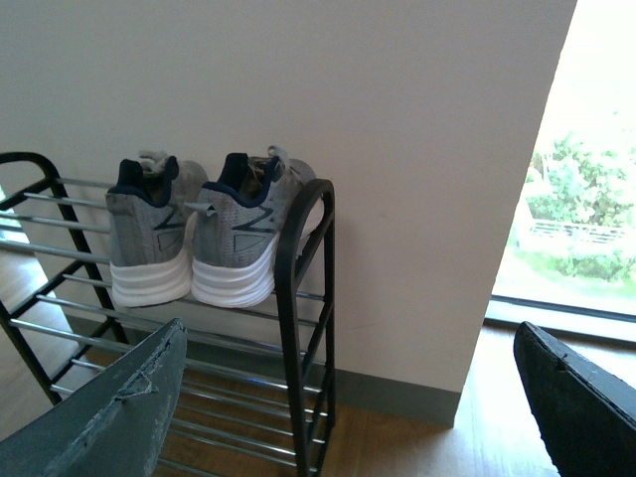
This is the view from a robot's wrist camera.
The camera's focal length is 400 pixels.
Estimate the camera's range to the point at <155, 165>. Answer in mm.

The camera is 438 millimeters from the point at <155, 165>.

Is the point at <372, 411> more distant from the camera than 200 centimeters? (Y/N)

N

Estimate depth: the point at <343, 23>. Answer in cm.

47.0 centimeters or so.

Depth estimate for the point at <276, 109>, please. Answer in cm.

Roughly 54.6 centimeters from the viewpoint.

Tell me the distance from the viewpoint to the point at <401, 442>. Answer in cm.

Its depth is about 82.1 centimeters.

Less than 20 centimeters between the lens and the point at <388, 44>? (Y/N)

N

